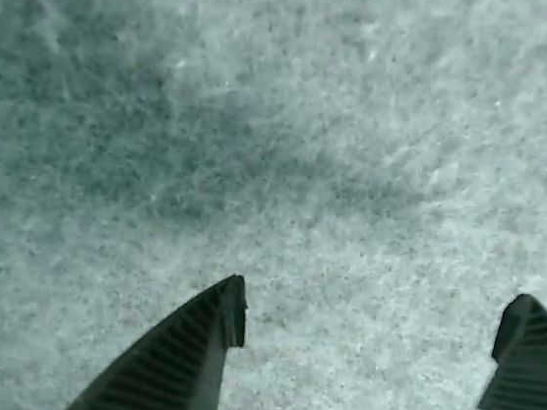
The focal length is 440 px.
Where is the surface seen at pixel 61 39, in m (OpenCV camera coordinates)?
(-0.063, -0.049, 0.134)

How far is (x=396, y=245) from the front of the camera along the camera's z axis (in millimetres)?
145

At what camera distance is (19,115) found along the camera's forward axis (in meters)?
0.139

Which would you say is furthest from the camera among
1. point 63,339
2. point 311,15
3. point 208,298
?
point 63,339

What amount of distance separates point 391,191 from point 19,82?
119 mm

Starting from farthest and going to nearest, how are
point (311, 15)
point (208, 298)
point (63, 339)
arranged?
point (63, 339)
point (311, 15)
point (208, 298)

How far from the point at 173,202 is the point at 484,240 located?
0.102 metres

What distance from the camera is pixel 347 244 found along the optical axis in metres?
0.145

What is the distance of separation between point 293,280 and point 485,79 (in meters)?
0.087

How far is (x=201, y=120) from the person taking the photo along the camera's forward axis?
0.138 metres

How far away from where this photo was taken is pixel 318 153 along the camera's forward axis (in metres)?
0.139

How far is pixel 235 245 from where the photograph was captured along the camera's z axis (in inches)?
5.76

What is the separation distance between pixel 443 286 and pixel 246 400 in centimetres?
7.9

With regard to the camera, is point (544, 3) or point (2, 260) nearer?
point (544, 3)

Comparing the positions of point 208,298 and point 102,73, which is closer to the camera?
point 208,298

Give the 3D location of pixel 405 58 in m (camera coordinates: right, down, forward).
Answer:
(0.040, -0.044, 0.132)

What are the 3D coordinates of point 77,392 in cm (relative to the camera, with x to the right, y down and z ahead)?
(-6.9, 6.6, 16.0)

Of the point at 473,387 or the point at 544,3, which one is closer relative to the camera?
the point at 544,3

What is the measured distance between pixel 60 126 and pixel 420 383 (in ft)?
0.483

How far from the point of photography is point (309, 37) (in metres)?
0.132

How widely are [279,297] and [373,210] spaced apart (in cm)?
4.3

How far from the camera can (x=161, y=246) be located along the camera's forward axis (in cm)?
14.7

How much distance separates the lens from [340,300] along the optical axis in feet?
0.491
